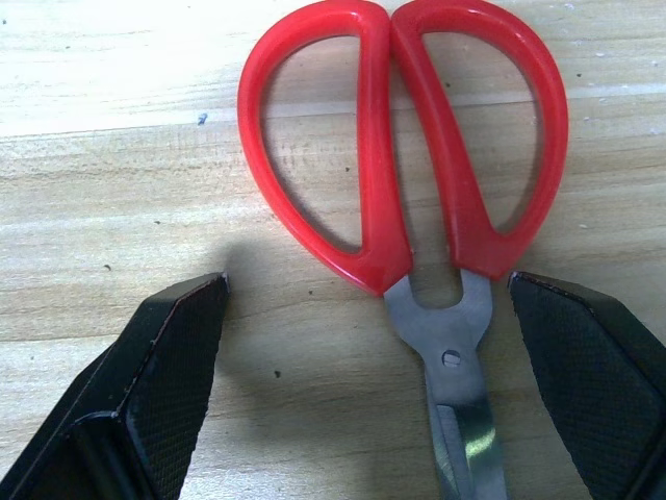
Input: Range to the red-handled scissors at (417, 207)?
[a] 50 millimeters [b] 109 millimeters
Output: [b] 109 millimeters
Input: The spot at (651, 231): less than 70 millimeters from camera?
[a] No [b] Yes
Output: [a] No
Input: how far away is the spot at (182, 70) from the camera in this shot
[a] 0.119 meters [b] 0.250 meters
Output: [a] 0.119 meters
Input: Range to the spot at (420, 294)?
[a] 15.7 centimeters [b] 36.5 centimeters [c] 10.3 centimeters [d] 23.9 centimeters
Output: [c] 10.3 centimeters
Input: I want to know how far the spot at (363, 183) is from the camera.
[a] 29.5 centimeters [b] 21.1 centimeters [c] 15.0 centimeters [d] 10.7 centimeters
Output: [d] 10.7 centimeters
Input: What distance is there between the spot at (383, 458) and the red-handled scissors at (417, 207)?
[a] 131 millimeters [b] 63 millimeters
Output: [b] 63 millimeters
